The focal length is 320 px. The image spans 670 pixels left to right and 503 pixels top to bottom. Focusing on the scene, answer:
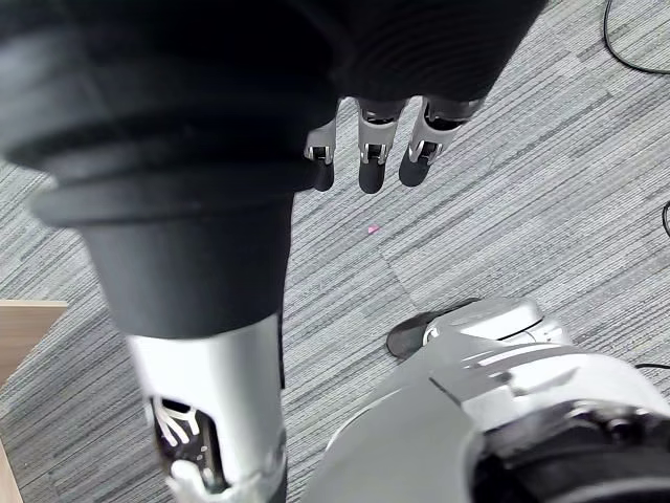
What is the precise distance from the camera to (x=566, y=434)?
91mm

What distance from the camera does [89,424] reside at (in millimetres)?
712

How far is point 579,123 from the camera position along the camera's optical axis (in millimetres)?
531

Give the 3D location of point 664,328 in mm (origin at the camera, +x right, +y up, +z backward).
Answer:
(532, -102, -482)

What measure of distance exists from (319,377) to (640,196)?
62.2 centimetres

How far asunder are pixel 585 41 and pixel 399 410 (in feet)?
2.445

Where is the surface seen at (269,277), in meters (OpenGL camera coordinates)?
(-0.011, -0.003, -0.060)

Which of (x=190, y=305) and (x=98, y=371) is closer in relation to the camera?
(x=190, y=305)

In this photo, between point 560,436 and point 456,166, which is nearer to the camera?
point 560,436

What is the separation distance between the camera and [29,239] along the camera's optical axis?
803mm

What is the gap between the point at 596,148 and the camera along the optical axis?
52.3 cm

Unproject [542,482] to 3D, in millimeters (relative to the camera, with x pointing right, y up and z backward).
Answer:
(55, -55, -78)

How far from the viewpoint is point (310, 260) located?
616 mm

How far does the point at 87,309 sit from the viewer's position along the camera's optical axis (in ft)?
2.431

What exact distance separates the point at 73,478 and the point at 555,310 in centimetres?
105.9

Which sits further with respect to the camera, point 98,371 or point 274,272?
point 98,371

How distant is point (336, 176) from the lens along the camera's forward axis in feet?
2.019

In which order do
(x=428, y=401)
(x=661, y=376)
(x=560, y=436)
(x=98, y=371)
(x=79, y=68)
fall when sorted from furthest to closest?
(x=98, y=371) > (x=661, y=376) > (x=428, y=401) > (x=560, y=436) > (x=79, y=68)

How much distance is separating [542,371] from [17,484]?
3.807 feet

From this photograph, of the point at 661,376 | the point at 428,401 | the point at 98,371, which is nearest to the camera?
the point at 428,401

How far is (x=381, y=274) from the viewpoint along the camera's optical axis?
0.584 meters

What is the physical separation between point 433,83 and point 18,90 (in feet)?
0.262

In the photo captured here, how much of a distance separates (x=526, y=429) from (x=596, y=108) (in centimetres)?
66.6
